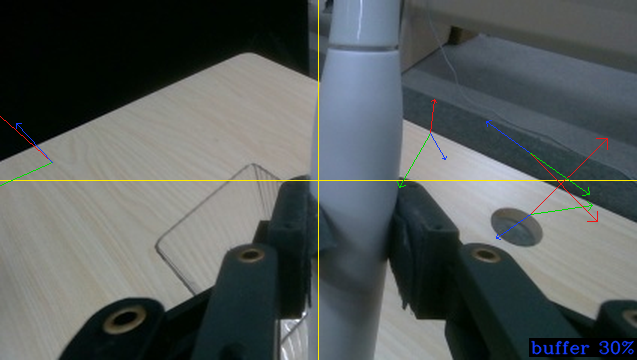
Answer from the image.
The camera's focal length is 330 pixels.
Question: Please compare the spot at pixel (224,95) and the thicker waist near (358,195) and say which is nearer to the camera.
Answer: The thicker waist near (358,195)

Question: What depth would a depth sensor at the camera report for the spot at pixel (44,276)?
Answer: 0.313 m

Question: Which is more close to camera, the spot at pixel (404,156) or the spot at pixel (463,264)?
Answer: The spot at pixel (463,264)

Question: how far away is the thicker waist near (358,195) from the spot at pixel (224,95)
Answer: 0.492 m

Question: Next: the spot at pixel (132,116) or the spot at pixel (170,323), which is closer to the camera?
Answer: The spot at pixel (170,323)

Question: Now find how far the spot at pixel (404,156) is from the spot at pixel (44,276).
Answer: 0.408 m

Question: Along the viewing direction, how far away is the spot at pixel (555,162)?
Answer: 1.261 m

